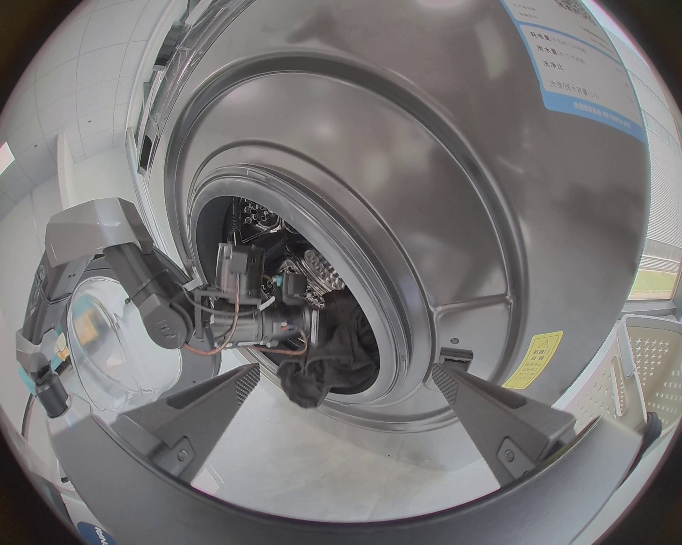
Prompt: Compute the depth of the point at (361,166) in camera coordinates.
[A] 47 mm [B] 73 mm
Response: B

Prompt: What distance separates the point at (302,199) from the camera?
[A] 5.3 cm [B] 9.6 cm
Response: B

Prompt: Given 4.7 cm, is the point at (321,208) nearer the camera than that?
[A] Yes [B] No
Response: B

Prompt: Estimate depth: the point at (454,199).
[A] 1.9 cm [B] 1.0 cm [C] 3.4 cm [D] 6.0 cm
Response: D

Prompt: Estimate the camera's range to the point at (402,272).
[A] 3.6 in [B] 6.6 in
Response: A

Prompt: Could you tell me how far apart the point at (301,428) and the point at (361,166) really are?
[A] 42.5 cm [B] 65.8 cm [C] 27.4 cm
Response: B

